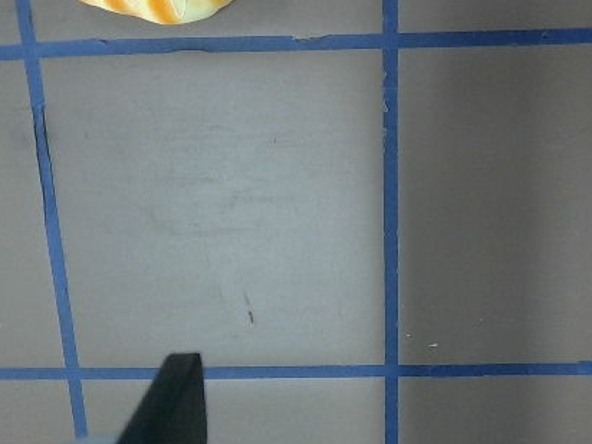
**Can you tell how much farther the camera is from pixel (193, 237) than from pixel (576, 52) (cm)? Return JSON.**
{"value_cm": 7}

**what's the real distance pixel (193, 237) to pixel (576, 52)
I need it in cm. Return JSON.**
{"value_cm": 29}

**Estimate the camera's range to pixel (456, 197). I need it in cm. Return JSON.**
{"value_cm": 46}

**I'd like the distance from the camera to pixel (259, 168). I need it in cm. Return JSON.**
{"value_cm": 47}

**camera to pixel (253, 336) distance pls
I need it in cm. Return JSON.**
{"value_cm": 51}

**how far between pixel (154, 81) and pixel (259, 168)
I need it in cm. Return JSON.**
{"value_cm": 9}

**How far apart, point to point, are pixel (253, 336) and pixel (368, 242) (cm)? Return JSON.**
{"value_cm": 11}

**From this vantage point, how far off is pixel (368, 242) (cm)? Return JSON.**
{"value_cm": 47}

